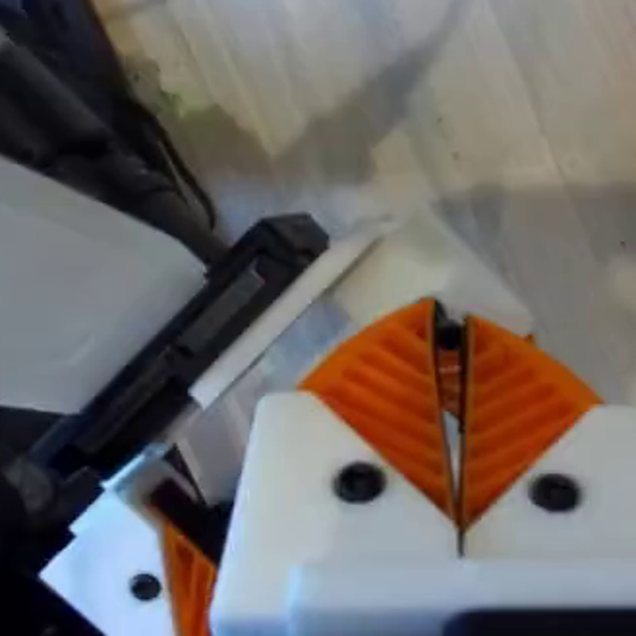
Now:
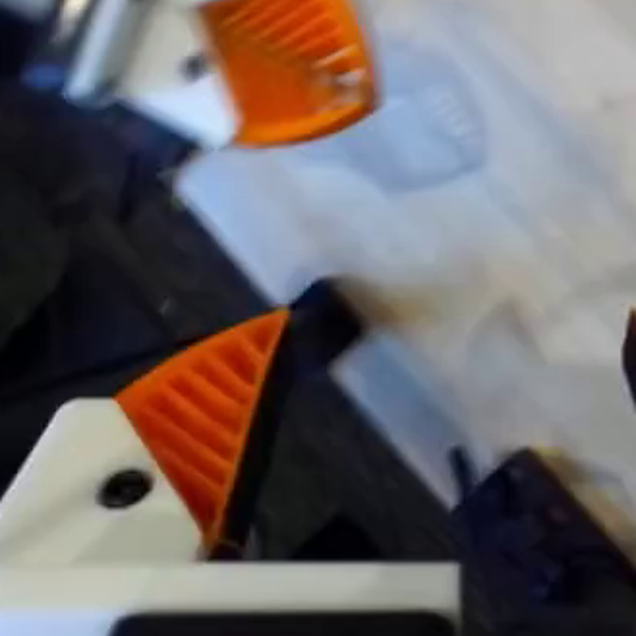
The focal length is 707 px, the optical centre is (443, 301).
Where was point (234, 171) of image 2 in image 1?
hidden
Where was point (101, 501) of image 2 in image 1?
on the gripper
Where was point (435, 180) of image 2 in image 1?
hidden
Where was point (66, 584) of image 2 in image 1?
on the gripper
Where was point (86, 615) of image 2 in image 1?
on the gripper
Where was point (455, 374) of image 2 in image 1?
hidden
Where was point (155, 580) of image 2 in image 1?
on the gripper
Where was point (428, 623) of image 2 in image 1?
on the gripper
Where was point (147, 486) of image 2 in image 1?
on the gripper
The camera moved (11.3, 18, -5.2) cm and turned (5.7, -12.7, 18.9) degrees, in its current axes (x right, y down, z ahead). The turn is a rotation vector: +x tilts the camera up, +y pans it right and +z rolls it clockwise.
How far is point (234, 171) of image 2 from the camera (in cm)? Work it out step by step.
Match in image 1: hidden, so can't triangulate
Estimated depth: about 47.4 cm
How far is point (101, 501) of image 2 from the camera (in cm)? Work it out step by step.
Match in image 1: it moves with the camera, so can't triangulate
Estimated depth: about 14.1 cm
